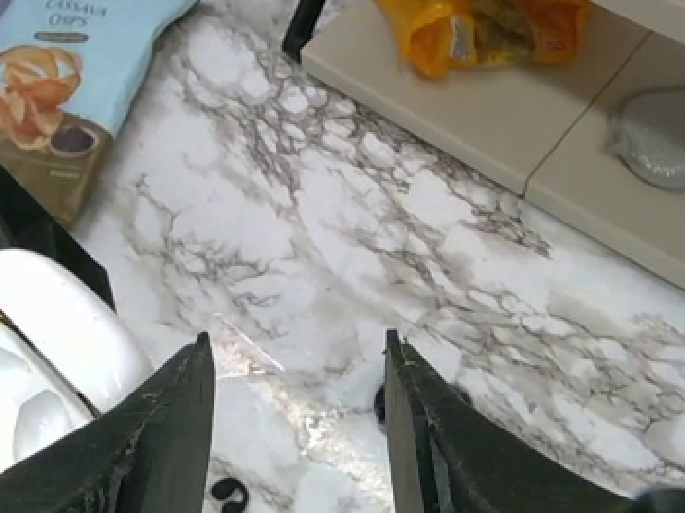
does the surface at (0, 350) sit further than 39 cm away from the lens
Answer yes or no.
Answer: no
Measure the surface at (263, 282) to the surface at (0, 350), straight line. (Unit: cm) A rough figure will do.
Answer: 43 cm
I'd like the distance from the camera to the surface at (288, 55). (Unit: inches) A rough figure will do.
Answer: 27 in
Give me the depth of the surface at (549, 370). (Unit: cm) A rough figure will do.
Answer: 54 cm
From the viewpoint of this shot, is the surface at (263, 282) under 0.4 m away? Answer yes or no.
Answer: no
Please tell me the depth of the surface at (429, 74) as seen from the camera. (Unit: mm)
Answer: 618 mm
